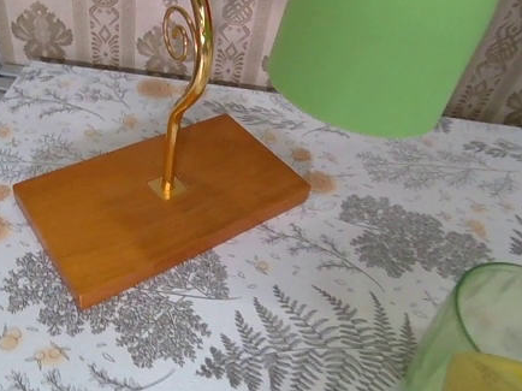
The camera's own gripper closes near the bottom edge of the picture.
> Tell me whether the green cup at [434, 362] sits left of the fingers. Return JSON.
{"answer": false}
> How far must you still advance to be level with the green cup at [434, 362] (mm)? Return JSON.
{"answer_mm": 120}
